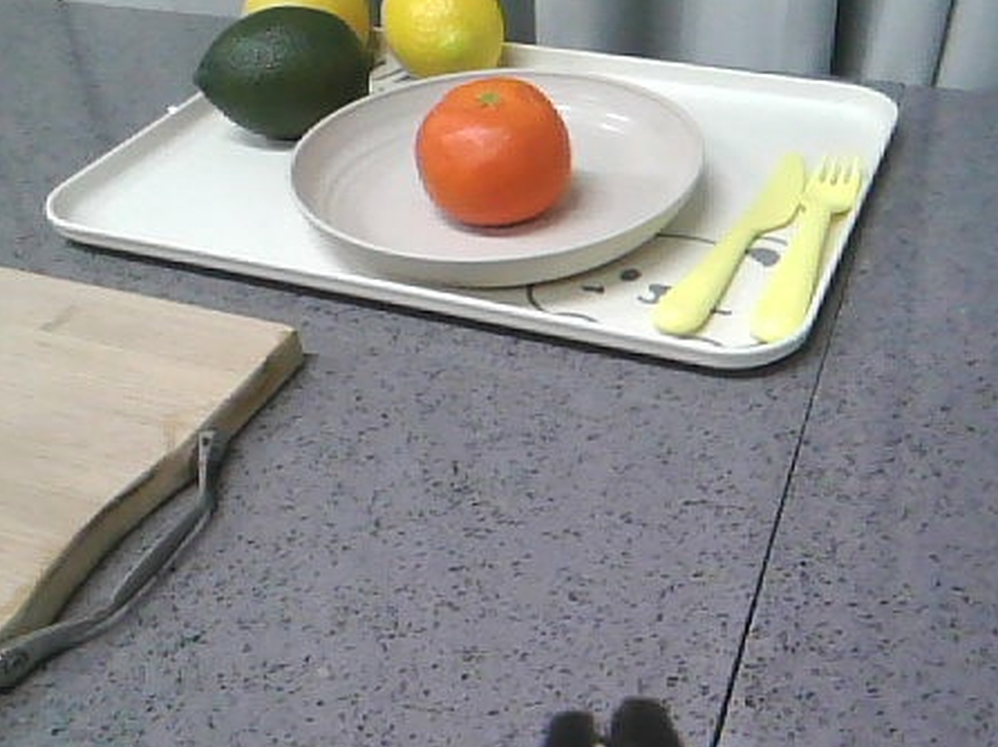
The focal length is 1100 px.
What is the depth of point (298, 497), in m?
0.397
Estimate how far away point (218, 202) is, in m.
0.552
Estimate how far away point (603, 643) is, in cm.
34.4
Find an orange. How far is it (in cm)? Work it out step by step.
Position in the image: (495, 146)
Edge pixels: (417, 152), (569, 152)
Apparent size = 569 - 417 = 152 px
True size ≈ 6.8 cm
Distance = focal length · true size / apparent size = 1100 · 6.8 / 152 = 49.2 cm
